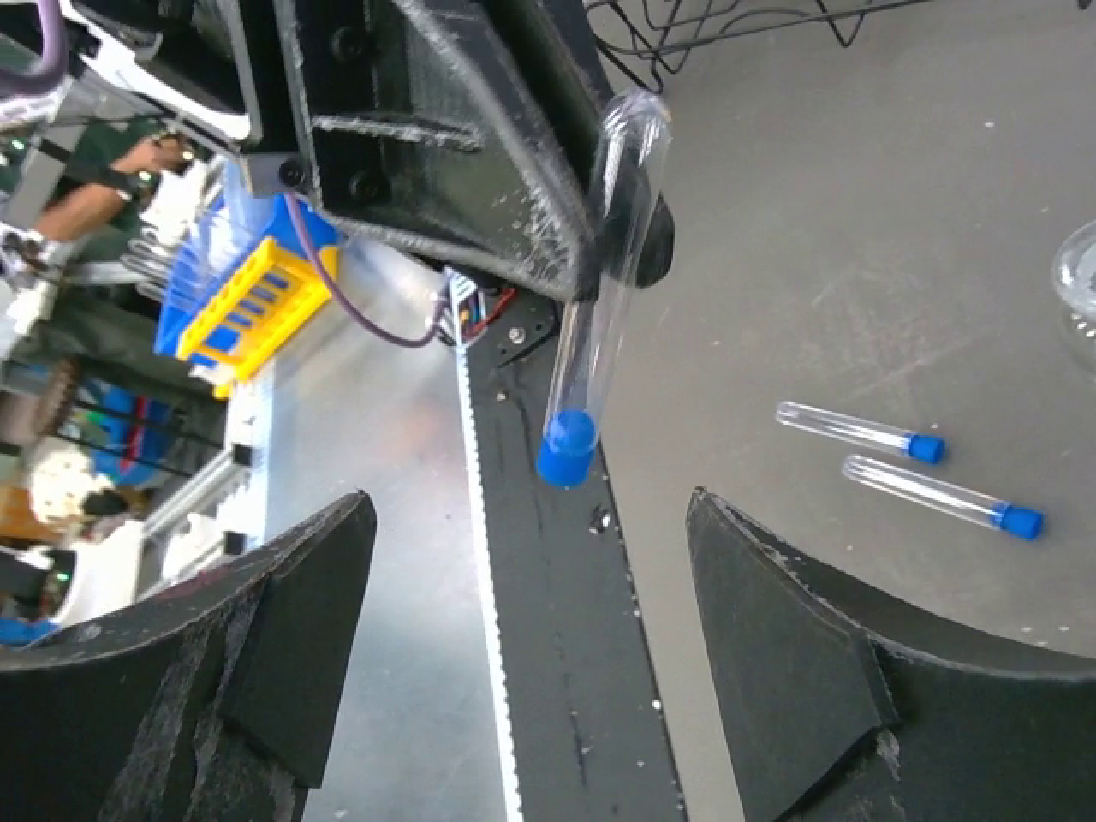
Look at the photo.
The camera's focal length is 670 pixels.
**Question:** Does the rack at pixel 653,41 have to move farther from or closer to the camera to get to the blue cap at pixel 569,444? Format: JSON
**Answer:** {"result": "closer"}

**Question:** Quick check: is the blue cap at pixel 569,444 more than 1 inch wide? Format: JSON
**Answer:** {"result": false}

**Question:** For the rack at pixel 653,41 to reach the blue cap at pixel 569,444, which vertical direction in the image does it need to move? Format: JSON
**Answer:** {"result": "down"}

